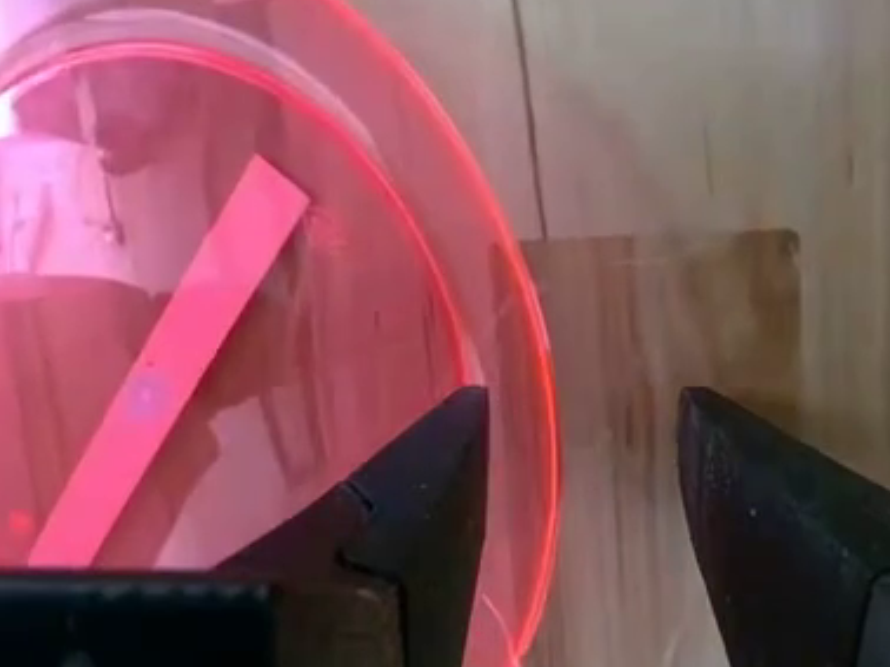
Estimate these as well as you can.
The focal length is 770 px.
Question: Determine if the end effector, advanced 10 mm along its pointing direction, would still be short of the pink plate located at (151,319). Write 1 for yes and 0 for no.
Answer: 1

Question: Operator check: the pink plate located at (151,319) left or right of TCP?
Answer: left

